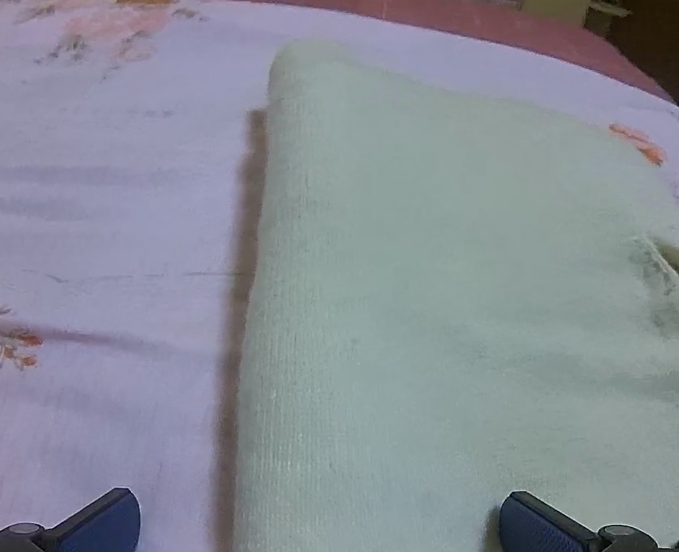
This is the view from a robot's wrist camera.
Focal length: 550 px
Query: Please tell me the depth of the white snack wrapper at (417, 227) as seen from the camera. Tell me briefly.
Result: I don't see any white snack wrapper in this image.
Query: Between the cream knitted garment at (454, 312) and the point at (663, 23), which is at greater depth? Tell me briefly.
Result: the point at (663, 23)
